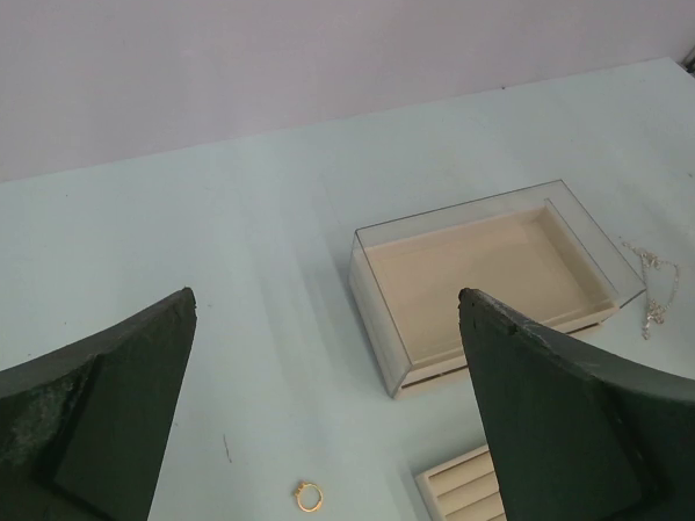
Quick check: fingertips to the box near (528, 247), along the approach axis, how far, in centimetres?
The box near (528, 247): 23.0 centimetres.
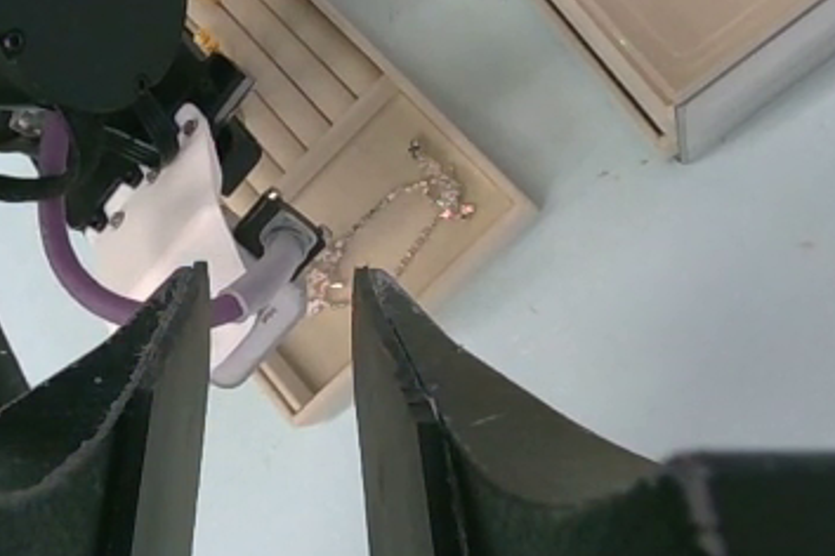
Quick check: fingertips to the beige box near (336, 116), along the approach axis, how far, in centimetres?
The beige box near (336, 116): 19.7 centimetres.
